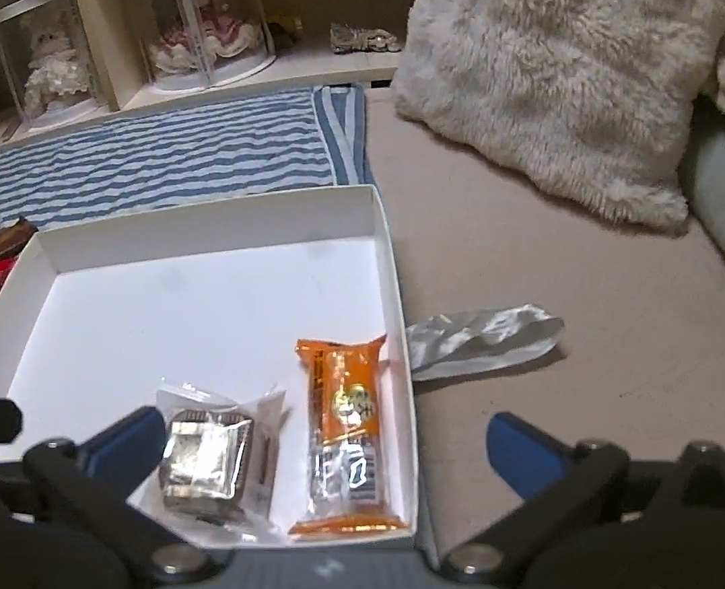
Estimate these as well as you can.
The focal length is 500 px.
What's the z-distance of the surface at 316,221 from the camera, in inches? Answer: The depth is 16.1 in.
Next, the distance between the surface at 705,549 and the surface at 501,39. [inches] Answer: About 18.0 in apart.
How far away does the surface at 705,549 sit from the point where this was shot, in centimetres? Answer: Close to 5.0 cm.
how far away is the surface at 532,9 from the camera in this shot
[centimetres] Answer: It's roughly 37.1 cm from the lens.
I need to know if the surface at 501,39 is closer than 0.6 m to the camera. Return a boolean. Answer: true
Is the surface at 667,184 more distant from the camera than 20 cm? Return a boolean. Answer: true
